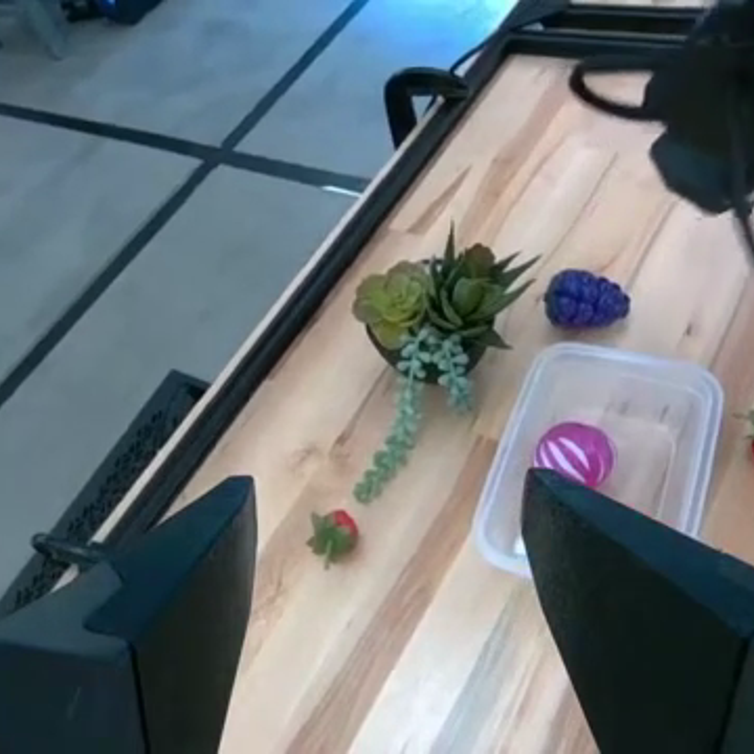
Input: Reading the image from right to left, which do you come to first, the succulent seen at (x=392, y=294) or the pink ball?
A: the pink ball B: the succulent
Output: A
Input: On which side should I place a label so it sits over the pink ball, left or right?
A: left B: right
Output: B
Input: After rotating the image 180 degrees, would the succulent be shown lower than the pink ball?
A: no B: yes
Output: B
